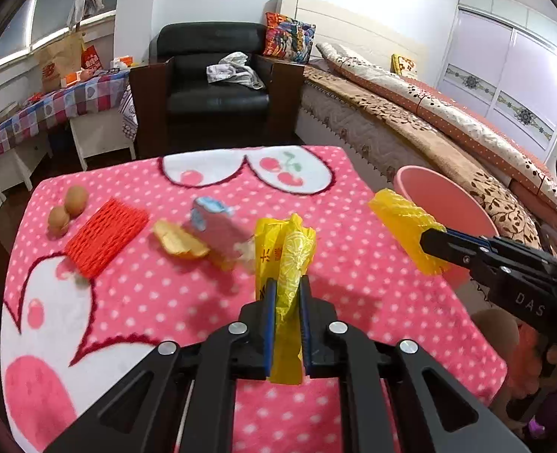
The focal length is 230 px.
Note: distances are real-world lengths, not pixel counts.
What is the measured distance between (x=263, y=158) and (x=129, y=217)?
199 mm

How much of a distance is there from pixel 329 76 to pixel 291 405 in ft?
4.65

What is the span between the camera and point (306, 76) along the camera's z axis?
41.46 inches

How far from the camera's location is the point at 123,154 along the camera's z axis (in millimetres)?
1093

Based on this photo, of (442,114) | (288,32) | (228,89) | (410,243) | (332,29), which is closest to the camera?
(410,243)

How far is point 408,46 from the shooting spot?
153.2 centimetres

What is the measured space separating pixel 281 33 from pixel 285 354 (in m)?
1.70

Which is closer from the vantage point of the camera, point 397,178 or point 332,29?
point 397,178

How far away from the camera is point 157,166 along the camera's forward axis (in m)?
0.27

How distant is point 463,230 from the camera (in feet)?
1.12

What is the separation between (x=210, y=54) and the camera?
1.12m

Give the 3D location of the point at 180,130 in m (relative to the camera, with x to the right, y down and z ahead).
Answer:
(-0.505, -0.486, 1.029)

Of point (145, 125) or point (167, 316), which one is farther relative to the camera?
point (145, 125)

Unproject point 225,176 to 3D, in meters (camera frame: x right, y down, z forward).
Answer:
(-0.069, -0.065, 0.289)

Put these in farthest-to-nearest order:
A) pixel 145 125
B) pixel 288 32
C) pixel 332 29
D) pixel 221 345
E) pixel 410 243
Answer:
1. pixel 332 29
2. pixel 288 32
3. pixel 145 125
4. pixel 410 243
5. pixel 221 345

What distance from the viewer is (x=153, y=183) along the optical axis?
0.844 ft

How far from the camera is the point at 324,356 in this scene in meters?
0.07

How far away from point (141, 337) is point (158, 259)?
75 millimetres

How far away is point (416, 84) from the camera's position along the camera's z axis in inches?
53.73

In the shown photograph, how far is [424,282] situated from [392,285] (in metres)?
0.04

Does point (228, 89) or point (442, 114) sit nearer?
point (442, 114)

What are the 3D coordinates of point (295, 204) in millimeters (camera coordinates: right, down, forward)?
(21, -26, 275)

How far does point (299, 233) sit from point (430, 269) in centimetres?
10.9
